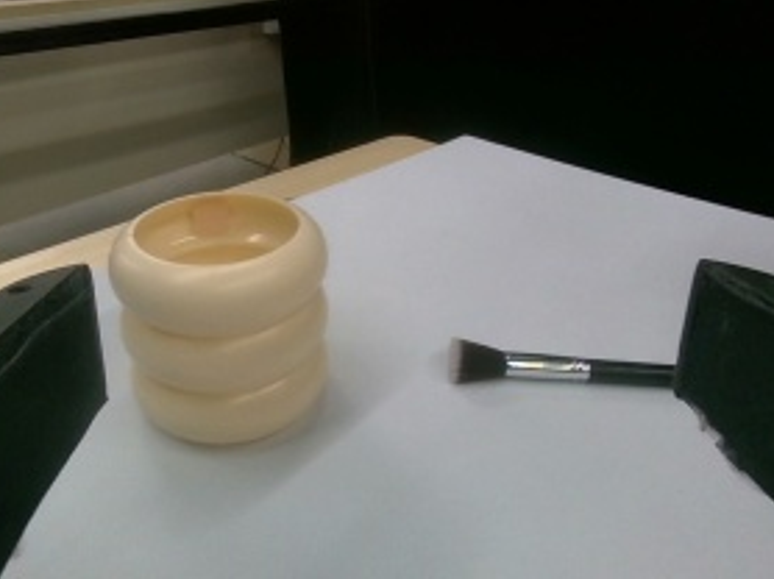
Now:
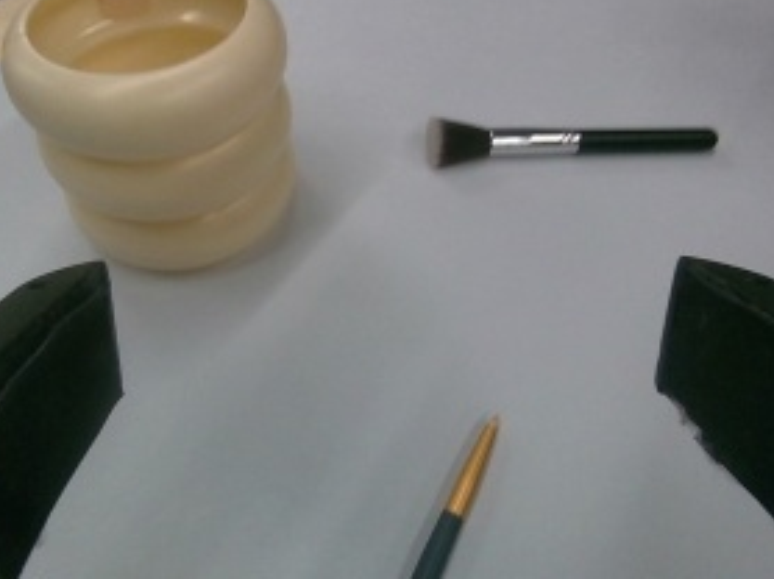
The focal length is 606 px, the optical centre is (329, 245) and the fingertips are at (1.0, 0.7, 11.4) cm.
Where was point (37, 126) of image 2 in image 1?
[124, 302]
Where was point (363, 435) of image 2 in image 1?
out of view
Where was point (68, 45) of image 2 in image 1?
[162, 249]
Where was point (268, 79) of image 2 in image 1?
[308, 283]
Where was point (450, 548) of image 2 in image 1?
out of view
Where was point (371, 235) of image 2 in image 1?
[391, 433]
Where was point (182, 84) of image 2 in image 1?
[239, 278]
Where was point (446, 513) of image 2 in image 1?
out of view
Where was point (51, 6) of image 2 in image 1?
[155, 220]
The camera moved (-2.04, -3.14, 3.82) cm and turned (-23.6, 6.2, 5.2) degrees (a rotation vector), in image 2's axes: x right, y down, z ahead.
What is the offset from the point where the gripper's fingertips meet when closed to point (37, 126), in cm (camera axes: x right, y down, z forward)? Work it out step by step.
Same point in image 1: (124, 302)
Lens distortion: small
Without the rotation = (124, 302) rotated by (23.6, -6.2, -5.2) degrees = (31, 66)
Shift in y = 66 - 126 = -60 px
Pixels from centre = 66 - 245 = -179 px
Depth = (focal length * move down - pixels from centre * move ahead) / shift = (606 * (-3.14) - (-179) * 3.82) / (-60) = (-1902.84 - (-683.78)) / (-60) = -1219.06 / (-60) = 20.3 cm
Right of the camera = (x - centre x) * depth / focal length = (37 - 329) * 20.3 / 606 = -9.8 cm
Down from the camera = (y - centre y) * depth / focal length = (126 - 245) * 20.3 / 606 = -4.0 cm
From the fingertips = (right, down, depth) - fingertips = (-9.8, -4.0, 20.3) - (1.0, 0.7, 11.4) = (-10.8, -4.7, 8.9) cm
Between the fingers? no
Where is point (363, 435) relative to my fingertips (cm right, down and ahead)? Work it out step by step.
Same point in image 1: out of view, so can't triangulate
Depth ≈ 21.8 cm
Right of the camera = (x - centre x) * depth / focal length = (363 - 329) * 21.8 / 606 = 1.2 cm
Down from the camera = (y - centre y) * depth / focal length = (435 - 245) * 21.8 / 606 = 6.8 cm
From the fingertips = (right, down, depth) - fingertips = (1.2, 6.8, 21.8) - (1.0, 0.7, 11.4) = (0.2, 6.1, 10.4) cm
Between the fingers? no
